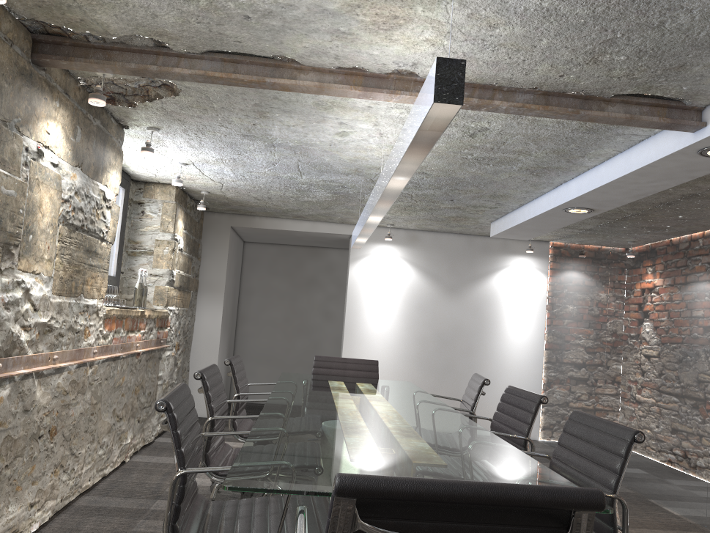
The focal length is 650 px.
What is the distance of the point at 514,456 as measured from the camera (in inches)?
81.4

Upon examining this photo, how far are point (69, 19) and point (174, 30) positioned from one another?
39cm

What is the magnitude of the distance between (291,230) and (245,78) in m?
4.28

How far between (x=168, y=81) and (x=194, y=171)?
1.89 meters

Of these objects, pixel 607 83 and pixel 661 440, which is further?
pixel 661 440

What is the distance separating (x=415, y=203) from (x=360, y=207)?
64cm

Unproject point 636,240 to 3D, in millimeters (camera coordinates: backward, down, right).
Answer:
(-5197, -205, 2254)

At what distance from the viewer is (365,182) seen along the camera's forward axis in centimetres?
488

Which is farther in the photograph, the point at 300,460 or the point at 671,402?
the point at 671,402

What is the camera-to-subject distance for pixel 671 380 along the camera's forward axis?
178 inches

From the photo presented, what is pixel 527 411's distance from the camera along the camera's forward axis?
295 centimetres

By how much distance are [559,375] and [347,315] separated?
7.37ft

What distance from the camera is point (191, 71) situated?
8.82 feet

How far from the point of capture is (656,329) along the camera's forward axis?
15.7 feet

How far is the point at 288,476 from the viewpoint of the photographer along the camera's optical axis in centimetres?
157

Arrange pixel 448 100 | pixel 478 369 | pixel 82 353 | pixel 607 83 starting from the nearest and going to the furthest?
pixel 448 100, pixel 607 83, pixel 82 353, pixel 478 369

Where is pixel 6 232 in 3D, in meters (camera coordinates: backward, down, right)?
(-2.52, -0.13, -1.35)

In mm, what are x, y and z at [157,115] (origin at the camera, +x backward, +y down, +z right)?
(-3607, -836, -1095)

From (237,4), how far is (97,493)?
289cm

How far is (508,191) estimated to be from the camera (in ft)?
15.8

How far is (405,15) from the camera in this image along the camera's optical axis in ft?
7.32

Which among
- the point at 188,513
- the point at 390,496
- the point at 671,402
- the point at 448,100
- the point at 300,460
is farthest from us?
the point at 671,402

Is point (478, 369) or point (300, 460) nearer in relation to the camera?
point (300, 460)
